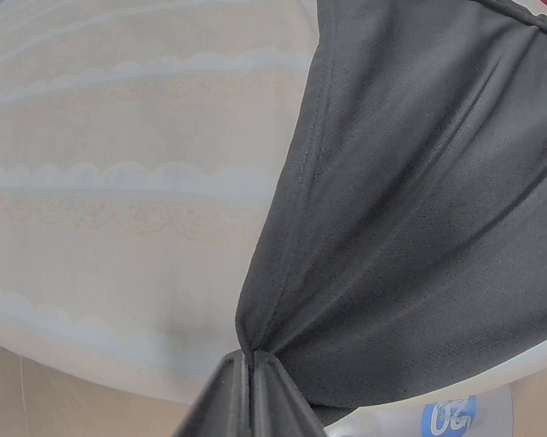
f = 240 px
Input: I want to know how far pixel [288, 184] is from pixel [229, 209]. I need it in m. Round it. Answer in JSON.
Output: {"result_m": 0.03}
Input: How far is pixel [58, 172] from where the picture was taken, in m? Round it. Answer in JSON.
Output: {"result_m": 0.11}
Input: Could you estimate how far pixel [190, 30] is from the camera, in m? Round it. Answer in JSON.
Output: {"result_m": 0.14}
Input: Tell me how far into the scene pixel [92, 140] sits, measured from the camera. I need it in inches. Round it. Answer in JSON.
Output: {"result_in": 4}
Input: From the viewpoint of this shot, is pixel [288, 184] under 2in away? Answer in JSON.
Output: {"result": false}
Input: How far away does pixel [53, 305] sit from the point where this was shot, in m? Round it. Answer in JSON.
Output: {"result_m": 0.09}
